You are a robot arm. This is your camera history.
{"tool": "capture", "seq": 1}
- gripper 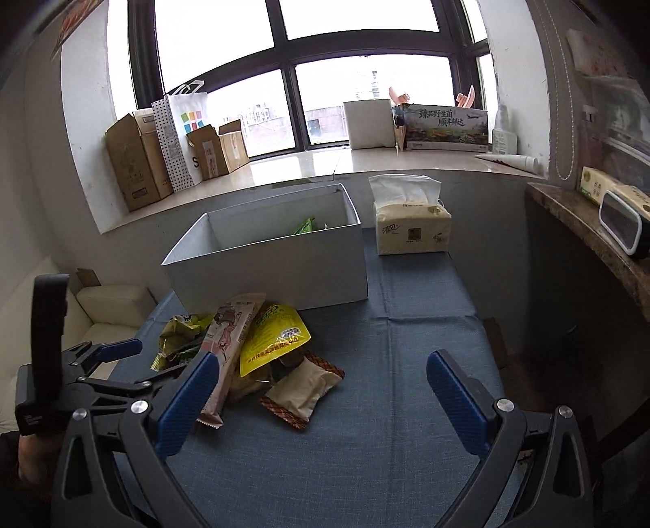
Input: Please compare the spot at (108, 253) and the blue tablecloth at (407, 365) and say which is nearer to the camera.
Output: the blue tablecloth at (407, 365)
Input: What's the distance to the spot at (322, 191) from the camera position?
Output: 46.3 centimetres
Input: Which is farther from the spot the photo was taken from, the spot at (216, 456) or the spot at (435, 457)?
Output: the spot at (216, 456)
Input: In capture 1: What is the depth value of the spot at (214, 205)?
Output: 57.6 centimetres
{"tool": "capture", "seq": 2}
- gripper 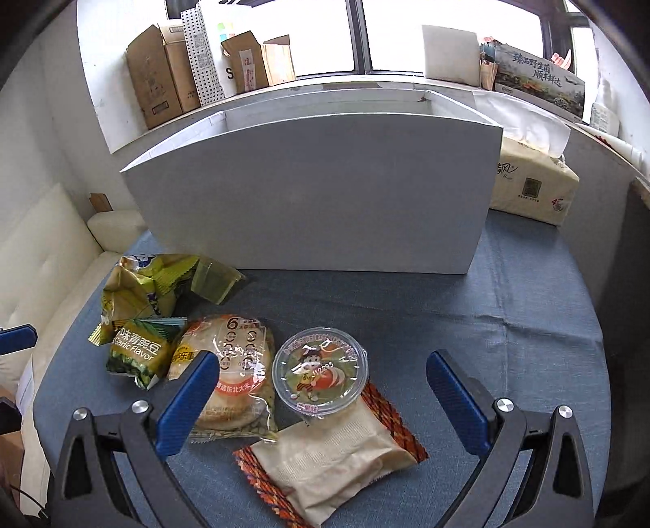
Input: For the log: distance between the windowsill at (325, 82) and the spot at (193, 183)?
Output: 30.0 centimetres
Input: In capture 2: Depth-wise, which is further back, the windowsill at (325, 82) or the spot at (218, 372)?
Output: the windowsill at (325, 82)
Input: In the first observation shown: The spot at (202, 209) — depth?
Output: 58.5 centimetres
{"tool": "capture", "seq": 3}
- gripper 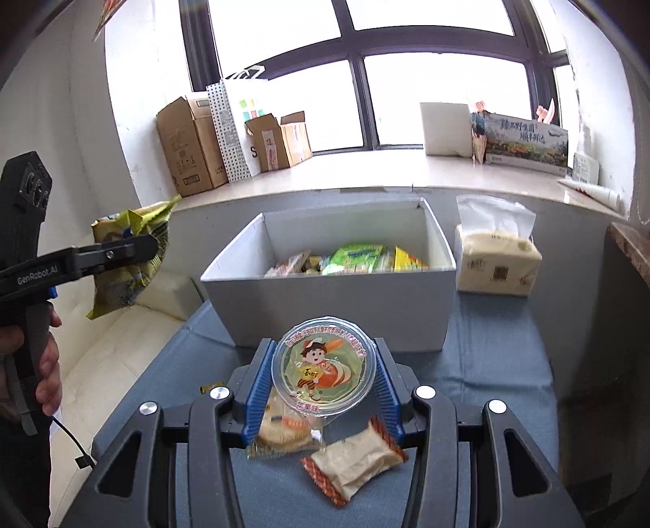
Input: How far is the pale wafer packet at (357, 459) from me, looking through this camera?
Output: 17.8 centimetres
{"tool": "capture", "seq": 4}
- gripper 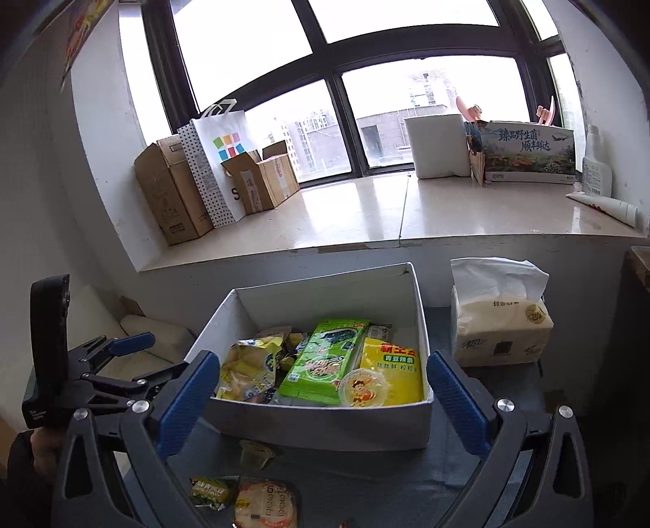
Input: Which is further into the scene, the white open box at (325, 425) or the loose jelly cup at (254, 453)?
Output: the loose jelly cup
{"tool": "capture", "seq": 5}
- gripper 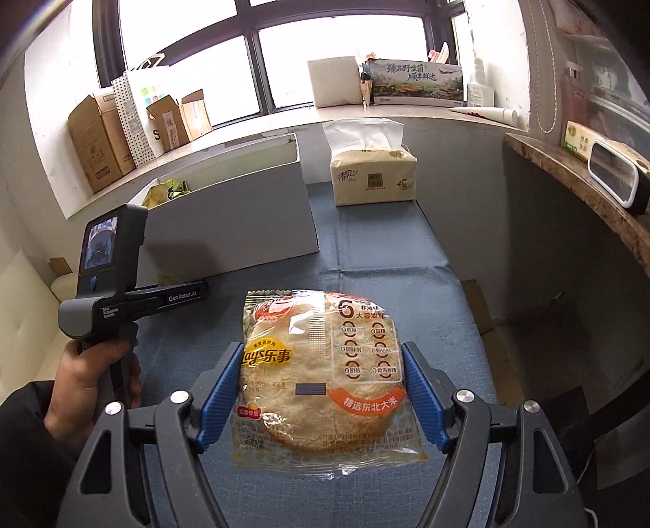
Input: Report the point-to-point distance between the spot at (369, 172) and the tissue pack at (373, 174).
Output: 0.8 centimetres
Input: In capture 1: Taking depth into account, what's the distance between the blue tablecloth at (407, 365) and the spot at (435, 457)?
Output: 11.2 centimetres
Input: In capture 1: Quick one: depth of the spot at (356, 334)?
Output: 31.2 centimetres
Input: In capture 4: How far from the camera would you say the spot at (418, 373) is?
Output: 26.2 centimetres
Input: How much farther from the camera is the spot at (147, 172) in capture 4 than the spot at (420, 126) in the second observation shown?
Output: 58.6 centimetres
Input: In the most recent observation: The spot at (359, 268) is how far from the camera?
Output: 28.2 centimetres
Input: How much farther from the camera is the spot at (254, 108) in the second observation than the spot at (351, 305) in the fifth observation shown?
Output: 15.6 centimetres
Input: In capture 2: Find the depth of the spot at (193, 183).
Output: 15.2 centimetres
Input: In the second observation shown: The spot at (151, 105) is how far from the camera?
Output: 56.0 centimetres
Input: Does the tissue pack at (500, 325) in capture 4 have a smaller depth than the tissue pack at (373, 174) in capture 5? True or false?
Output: true
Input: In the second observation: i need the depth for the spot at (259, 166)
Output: 13.9 centimetres
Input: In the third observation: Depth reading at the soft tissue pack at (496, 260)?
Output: 29.0 centimetres
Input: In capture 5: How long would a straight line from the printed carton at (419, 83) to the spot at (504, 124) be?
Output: 30.5 centimetres
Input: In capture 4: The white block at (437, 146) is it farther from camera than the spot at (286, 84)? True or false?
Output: false
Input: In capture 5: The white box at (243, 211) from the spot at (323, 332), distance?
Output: 20.5 centimetres
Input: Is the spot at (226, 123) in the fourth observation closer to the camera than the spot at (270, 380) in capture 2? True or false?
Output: false
